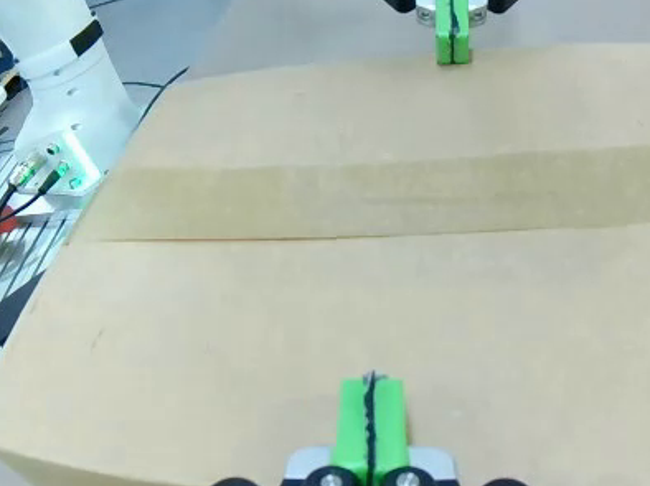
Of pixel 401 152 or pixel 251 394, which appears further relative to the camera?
pixel 401 152

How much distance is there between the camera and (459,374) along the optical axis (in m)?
0.173

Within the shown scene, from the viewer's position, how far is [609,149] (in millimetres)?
233

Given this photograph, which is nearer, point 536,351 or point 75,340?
point 536,351

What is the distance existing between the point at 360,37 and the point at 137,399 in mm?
478

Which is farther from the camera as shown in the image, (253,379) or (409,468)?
(253,379)

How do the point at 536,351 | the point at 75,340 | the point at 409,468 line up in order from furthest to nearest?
1. the point at 75,340
2. the point at 536,351
3. the point at 409,468

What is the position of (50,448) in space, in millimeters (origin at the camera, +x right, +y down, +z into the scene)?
(-95, 71, 180)

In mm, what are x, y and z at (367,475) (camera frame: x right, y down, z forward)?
(9, 51, 123)

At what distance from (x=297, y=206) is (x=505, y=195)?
3.31 inches

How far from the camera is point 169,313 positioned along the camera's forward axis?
213 millimetres

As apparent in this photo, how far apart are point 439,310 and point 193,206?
121mm

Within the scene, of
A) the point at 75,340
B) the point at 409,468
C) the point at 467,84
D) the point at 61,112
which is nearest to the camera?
the point at 409,468

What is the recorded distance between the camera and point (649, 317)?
6.75 inches

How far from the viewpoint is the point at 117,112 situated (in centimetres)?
71.0

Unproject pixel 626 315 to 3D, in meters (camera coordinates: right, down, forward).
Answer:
(0.098, 0.024, 0.174)

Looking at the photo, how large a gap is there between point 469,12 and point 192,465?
25.9 cm

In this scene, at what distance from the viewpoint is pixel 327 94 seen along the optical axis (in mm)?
301

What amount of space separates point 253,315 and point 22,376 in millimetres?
95

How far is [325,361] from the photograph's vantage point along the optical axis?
0.186 meters

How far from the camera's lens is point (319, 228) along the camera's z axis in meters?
0.230

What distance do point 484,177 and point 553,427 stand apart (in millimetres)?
113

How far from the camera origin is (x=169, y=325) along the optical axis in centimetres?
20.9
